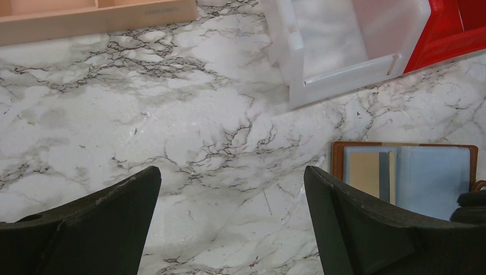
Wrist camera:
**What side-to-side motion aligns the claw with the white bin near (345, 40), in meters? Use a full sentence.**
Laterally, the white bin near (345, 40) lies away from the gripper tips by 0.118 m to the right.

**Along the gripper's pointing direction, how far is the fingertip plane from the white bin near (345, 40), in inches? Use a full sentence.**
Along the gripper's pointing direction, the white bin near (345, 40) lies ahead of the fingertips by 6.9 in.

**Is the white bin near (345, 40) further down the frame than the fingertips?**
No.

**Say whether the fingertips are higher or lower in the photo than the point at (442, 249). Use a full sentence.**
In the photo, the fingertips appear higher than the point at (442, 249).

